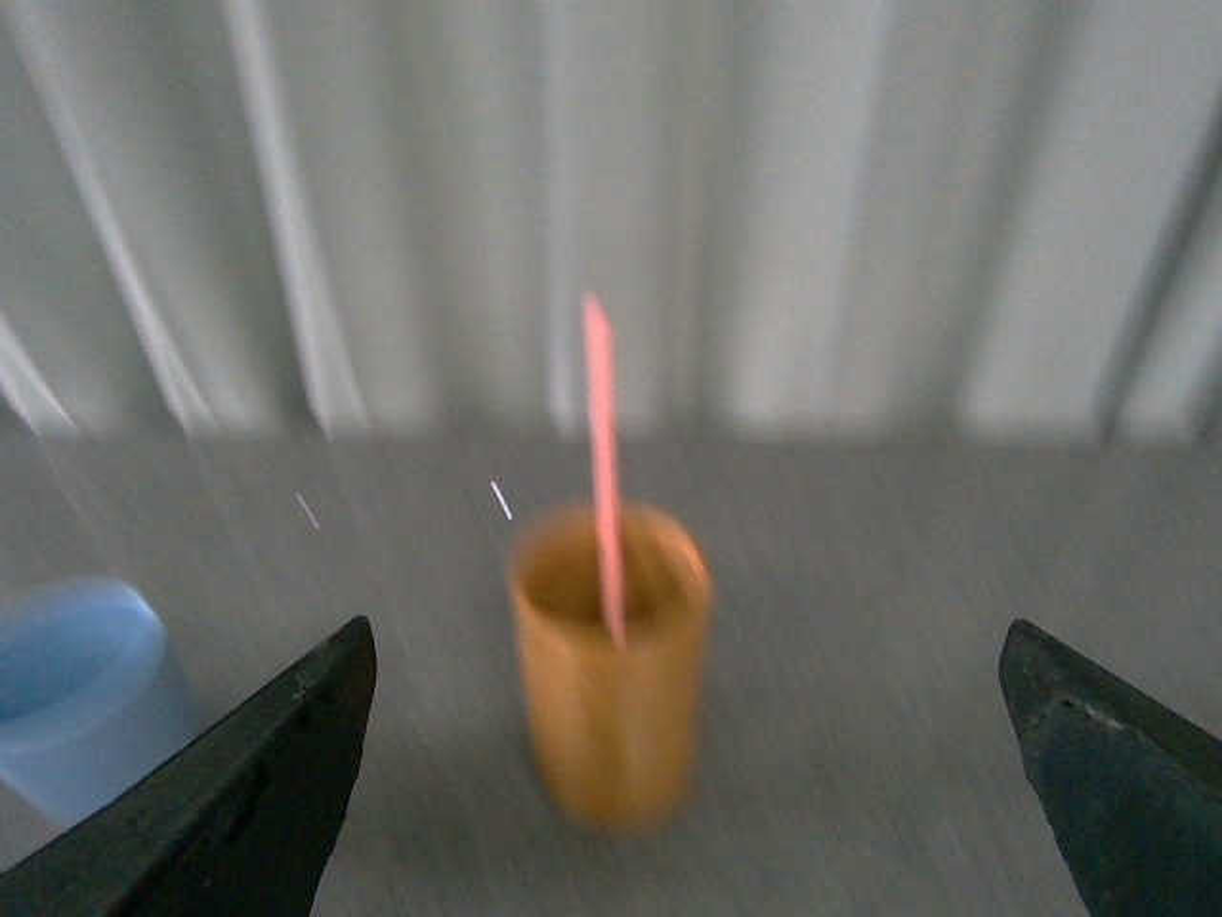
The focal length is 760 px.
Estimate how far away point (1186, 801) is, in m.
0.07
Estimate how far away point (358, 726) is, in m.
0.09
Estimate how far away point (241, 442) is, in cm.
61.4
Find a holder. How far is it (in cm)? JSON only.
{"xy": [608, 660], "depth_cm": 28.7}
